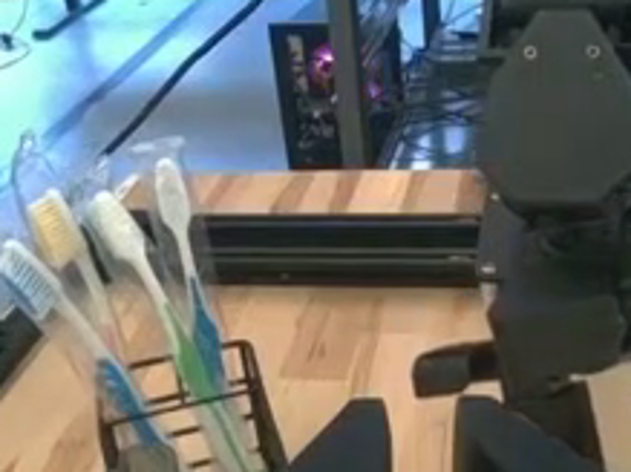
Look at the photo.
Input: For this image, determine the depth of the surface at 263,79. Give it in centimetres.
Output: Close to 351.2 centimetres.
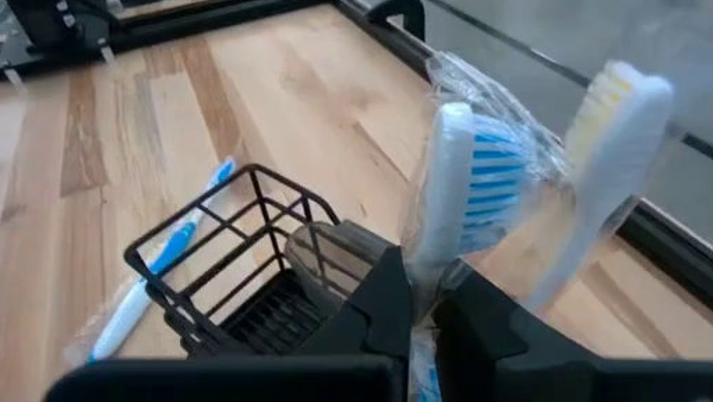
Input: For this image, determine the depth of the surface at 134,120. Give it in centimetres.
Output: Close to 46.8 centimetres.
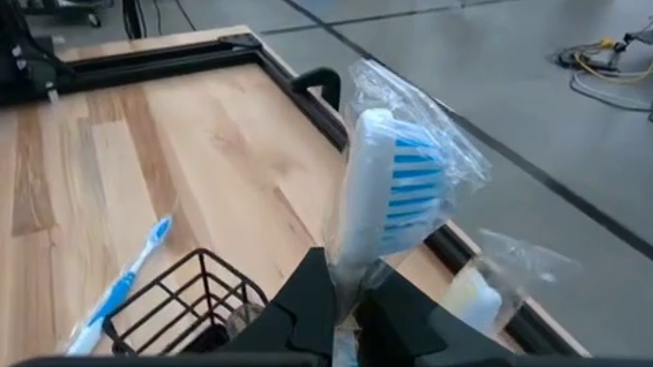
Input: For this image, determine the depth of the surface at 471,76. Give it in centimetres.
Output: Close to 284.0 centimetres.
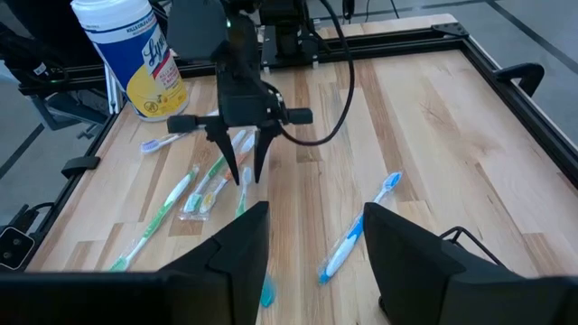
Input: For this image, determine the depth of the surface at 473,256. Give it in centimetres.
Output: Close to 6.5 centimetres.
